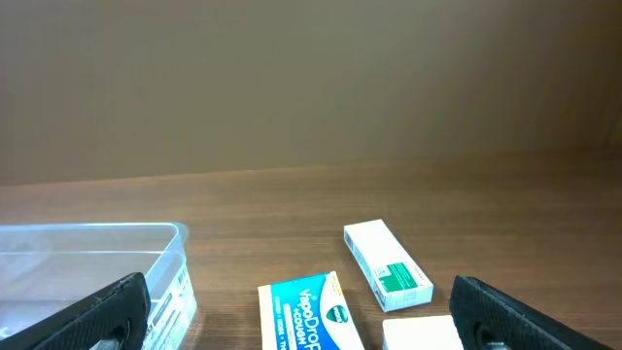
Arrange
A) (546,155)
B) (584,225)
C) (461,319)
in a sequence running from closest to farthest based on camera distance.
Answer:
(461,319) < (584,225) < (546,155)

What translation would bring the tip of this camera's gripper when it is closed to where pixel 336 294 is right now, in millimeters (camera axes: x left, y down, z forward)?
(-27, 79, 202)

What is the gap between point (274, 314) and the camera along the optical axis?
0.924 ft

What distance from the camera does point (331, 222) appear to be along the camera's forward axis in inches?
17.96

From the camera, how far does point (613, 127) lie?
1.931 ft

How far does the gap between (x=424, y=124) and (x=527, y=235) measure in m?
0.273

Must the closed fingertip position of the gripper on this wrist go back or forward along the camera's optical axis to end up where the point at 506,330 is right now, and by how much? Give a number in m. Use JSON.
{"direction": "back", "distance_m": 0.023}

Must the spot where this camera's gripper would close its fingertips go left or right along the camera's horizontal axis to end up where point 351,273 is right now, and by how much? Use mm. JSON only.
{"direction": "right", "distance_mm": 49}

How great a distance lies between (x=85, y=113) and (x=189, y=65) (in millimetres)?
236

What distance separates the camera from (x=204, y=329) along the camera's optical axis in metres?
0.307

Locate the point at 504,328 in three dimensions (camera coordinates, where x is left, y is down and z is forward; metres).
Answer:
(-0.045, 0.036, 0.072)

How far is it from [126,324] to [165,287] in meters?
0.179

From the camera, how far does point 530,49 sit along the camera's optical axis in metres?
0.533

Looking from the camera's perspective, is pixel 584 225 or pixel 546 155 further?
pixel 546 155

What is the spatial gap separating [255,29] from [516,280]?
0.512 metres

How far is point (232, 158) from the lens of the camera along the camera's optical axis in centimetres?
63.9

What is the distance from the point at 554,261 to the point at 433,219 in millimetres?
139

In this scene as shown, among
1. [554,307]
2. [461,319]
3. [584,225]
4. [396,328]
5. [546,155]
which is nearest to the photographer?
[461,319]

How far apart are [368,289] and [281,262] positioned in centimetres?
11.1

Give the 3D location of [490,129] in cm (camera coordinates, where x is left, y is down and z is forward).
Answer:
(-34.8, -8.4, 59.8)

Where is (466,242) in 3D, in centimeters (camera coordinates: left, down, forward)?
(-19.6, 8.6, 39.0)

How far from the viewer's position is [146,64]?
0.561 m

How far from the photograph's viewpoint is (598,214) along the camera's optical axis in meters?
0.419

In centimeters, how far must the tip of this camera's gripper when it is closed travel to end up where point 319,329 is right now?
19.4

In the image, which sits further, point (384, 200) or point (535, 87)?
point (535, 87)

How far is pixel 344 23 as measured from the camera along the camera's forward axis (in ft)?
1.715

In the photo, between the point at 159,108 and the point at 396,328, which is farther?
the point at 159,108
